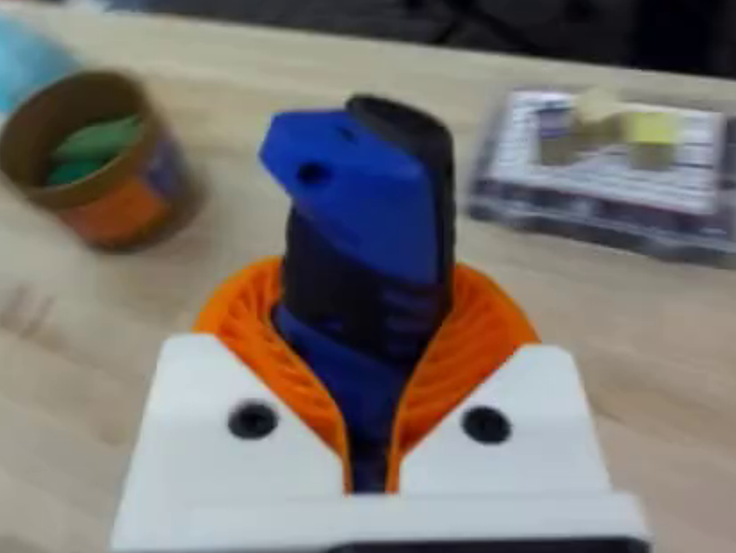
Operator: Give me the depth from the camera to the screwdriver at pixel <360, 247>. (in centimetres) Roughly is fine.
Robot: Maybe 15 centimeters.
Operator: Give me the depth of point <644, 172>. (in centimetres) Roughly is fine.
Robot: Maybe 50 centimeters.
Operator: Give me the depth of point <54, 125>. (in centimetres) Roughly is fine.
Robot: Maybe 56 centimeters.
